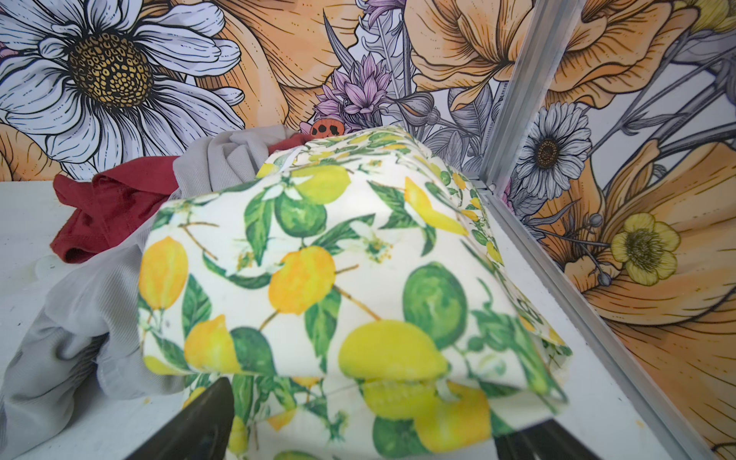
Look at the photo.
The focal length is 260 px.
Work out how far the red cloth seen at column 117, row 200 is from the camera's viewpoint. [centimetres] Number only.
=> 28.1
